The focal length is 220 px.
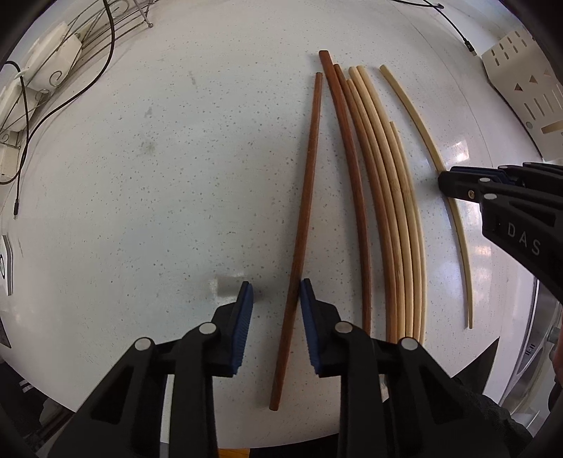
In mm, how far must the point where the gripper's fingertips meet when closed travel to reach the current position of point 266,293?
8

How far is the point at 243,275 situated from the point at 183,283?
1.64 inches

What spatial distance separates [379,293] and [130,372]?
5.68 inches

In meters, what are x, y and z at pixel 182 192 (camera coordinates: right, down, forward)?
(-0.063, -0.028, 0.129)

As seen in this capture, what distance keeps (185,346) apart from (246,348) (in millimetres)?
79

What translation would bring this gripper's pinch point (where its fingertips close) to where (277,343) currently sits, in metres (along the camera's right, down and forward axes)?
(0.000, 0.037, 0.002)

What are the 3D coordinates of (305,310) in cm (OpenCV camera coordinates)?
(1.3, 3.6, 10.0)

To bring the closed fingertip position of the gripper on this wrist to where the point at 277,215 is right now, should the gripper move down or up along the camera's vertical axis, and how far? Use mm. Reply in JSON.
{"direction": "up", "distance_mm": 48}

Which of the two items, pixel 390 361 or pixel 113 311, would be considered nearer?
pixel 390 361

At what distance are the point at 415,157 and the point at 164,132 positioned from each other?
183 millimetres

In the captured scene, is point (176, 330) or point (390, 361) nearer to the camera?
point (390, 361)

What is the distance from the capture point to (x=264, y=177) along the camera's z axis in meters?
0.129

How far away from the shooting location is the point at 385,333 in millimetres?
134

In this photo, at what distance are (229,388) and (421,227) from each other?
0.184 metres

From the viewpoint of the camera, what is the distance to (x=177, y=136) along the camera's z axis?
0.128m

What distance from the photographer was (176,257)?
0.429ft

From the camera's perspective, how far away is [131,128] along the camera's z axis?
12.7 centimetres

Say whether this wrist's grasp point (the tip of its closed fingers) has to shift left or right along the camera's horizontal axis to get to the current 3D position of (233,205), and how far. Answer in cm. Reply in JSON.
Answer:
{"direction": "left", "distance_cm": 2.7}

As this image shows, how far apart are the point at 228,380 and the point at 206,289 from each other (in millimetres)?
75

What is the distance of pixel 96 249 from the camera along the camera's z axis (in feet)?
0.428

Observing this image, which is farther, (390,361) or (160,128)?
(160,128)

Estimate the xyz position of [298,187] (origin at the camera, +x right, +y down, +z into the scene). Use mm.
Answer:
(12, -30, 129)

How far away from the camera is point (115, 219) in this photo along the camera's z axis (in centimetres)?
13.0

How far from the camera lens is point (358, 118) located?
0.124m

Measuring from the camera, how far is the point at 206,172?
12.9 centimetres
